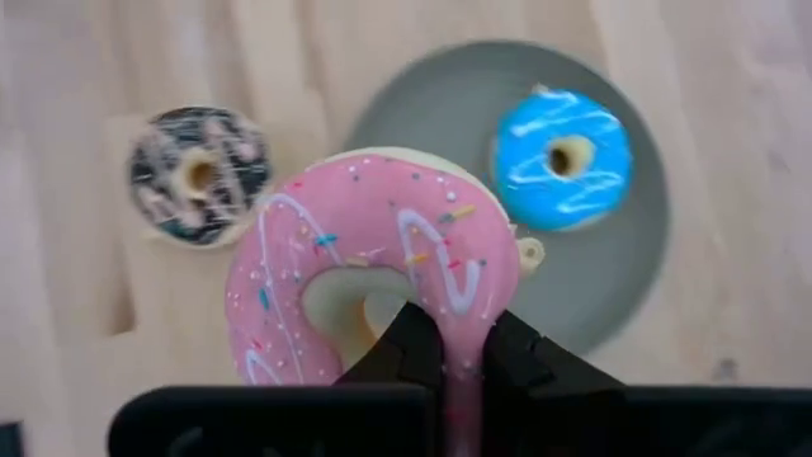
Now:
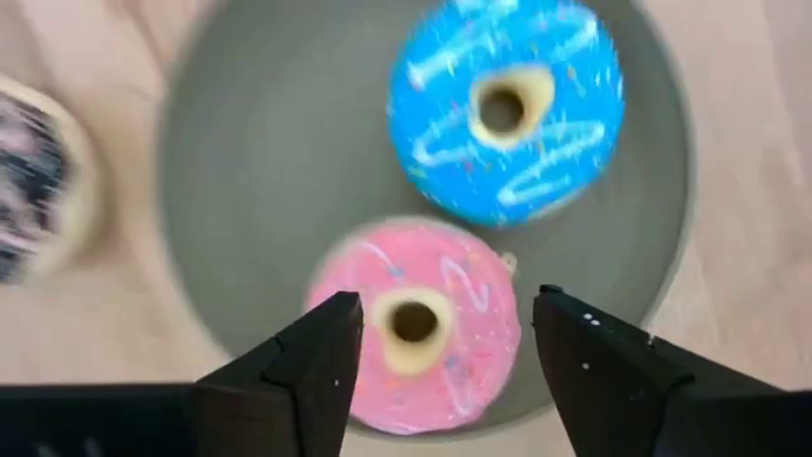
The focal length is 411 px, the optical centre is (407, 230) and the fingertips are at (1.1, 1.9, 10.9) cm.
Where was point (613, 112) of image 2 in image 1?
[624, 171]
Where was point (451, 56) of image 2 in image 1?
[539, 124]
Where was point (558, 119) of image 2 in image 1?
[593, 169]
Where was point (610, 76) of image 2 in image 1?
[624, 150]
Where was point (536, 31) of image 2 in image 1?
[584, 117]
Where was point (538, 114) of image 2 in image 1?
[583, 165]
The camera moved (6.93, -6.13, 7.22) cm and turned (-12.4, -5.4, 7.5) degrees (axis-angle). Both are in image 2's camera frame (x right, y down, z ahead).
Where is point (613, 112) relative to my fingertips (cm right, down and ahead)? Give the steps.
Match in image 1: (624, 171)
Lens distortion: small
With the camera's turn undone = (624, 171) rotated by (12.4, 5.4, -7.5) degrees = (676, 34)
Shift in y = 34 - 112 = -78 px
Pixels from centre = 34 - 230 = -196 px
Depth = (focal length * move down - pixels from centre * move ahead) / shift = (411 * (-6.13) - (-196) * 7.22) / (-78) = (-2519.43 - (-1415.12)) / (-78) = -1104.31 / (-78) = 14.2 cm
Right of the camera = (x - centre x) * depth / focal length = (613 - 407) * 14.2 / 411 = 7.1 cm
Down from the camera = (y - centre y) * depth / focal length = (112 - 230) * 14.2 / 411 = -4.1 cm
From the fingertips = (right, down, depth) - fingertips = (7.1, -4.1, 14.2) - (1.1, 1.9, 10.9) = (6.0, -6.0, 3.3) cm
Between the fingers? no
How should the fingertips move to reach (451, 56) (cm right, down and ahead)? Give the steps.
Match in image 1: (539, 124)
Lens distortion: small
With the camera's turn undone = (539, 124) rotated by (12.4, 5.4, -7.5) degrees = (574, -6)
Shift in x = 574 - 451 = 123 px
Pixels from centre = 574 - 407 = 167 px
Depth = (focal length * move right - pixels from centre * move ahead) / shift = (411 * 6.93 - 167 * 7.22) / 123 = (2848.23 - 1205.74) / 123 = 1642.49 / 123 = 13.4 cm
Right of the camera = (x - centre x) * depth / focal length = (451 - 407) * 13.4 / 411 = 1.4 cm
Down from the camera = (y - centre y) * depth / focal length = (56 - 230) * 13.4 / 411 = -5.7 cm
From the fingertips = (right, down, depth) - fingertips = (1.4, -5.7, 13.4) - (1.1, 1.9, 10.9) = (0.3, -7.6, 2.5) cm
Between the fingers? no
